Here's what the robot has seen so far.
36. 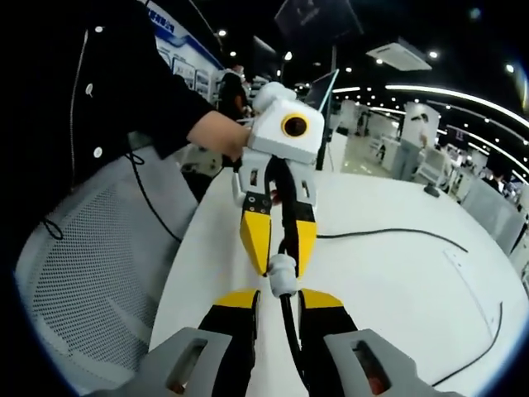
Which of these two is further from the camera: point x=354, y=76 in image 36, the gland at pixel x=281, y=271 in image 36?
point x=354, y=76 in image 36
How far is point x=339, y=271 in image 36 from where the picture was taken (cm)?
24.2 cm
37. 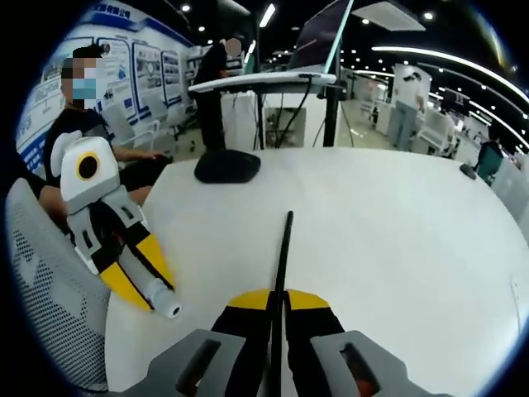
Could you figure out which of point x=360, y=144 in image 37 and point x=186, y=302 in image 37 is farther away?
point x=360, y=144 in image 37
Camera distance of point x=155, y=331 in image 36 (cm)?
13.1 cm
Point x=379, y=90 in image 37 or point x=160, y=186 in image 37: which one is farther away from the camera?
point x=379, y=90 in image 37
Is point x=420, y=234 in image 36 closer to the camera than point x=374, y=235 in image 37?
no
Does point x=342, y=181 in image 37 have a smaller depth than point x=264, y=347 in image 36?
no
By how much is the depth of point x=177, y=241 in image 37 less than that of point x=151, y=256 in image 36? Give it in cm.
4.9 cm
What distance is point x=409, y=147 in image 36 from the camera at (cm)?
251.3 cm
